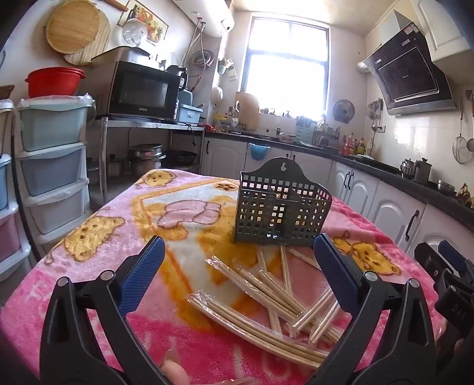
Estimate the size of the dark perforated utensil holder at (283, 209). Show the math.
Real size ~ 17.3 cm
Edges: (280, 244), (288, 158)
Apparent size = sqrt((288 - 280)**2 + (244 - 158)**2) = 86 px
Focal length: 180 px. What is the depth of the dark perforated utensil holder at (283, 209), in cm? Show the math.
Distance from the camera = focal length * real size / apparent size = 180 * 17.3 / 86 = 36.2 cm
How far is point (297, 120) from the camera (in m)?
2.000
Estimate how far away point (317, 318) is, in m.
0.163
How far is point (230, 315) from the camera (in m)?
0.171
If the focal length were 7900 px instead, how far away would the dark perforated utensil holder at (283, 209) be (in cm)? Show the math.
Distance from the camera = focal length * real size / apparent size = 7900 * 17.3 / 86 = 1589.2 cm
